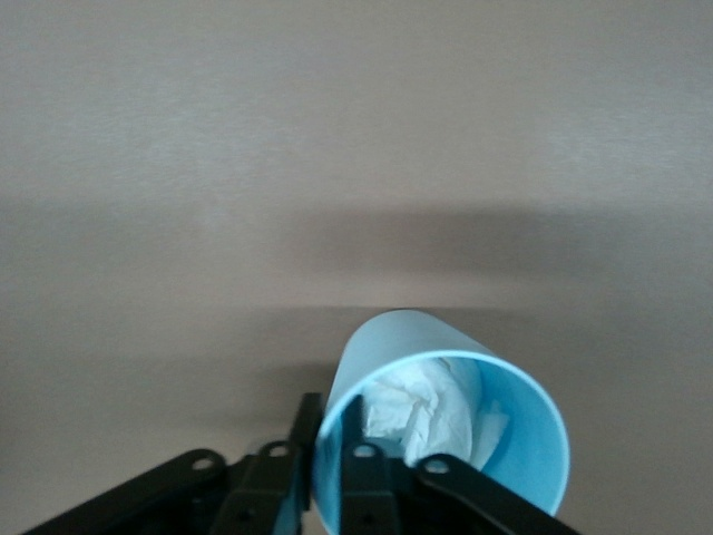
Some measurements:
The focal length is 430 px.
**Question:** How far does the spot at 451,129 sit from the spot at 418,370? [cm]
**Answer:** around 10.4 centimetres

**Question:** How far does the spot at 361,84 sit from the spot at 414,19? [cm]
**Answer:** around 3.4 centimetres

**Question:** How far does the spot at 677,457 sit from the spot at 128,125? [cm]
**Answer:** around 30.7 centimetres

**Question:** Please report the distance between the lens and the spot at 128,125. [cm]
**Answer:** around 18.6 centimetres

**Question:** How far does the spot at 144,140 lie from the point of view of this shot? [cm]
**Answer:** around 18.7 centimetres

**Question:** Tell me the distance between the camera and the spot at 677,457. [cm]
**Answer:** around 21.7 centimetres

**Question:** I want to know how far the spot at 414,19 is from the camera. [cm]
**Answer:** around 18.0 centimetres

